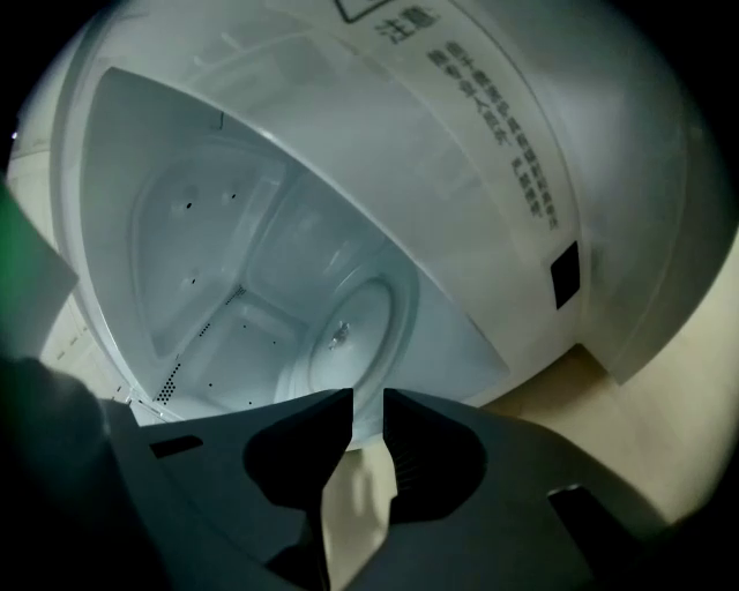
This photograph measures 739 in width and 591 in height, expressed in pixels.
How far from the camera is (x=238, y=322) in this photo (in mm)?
274

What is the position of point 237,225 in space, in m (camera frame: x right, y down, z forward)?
(-0.175, -0.105, 0.193)

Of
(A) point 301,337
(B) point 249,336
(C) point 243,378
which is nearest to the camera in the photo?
(C) point 243,378

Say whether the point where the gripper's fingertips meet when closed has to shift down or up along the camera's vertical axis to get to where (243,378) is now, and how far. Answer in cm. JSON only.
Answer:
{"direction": "down", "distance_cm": 6.1}

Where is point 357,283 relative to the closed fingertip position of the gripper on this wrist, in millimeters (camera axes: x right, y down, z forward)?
(-7, -82, 153)

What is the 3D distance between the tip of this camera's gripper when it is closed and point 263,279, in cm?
27.0

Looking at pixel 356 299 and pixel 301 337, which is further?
pixel 301 337

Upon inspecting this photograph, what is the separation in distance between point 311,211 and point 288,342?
24.3cm

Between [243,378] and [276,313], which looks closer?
[243,378]

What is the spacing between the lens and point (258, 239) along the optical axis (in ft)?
0.79

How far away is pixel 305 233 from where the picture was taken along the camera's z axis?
239 millimetres

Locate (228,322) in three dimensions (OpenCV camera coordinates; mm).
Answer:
(-241, 34, 257)

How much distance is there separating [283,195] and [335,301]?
18.2cm

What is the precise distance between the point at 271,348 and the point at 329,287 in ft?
0.51

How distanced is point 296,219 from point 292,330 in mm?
217

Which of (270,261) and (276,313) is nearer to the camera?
(270,261)

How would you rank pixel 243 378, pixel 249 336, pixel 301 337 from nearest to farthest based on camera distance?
pixel 243 378, pixel 249 336, pixel 301 337

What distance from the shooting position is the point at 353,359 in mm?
175

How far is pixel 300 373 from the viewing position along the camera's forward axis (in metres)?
0.26

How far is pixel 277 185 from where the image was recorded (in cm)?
19.5

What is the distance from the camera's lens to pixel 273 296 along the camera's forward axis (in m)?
0.31

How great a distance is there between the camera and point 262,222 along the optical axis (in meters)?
0.22

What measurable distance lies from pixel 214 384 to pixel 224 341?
77mm

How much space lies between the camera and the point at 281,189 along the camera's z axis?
20.2 centimetres

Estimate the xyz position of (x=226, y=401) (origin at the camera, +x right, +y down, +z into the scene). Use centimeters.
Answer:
(-19.1, 13.4, 18.2)

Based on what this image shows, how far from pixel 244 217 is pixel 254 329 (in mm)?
198
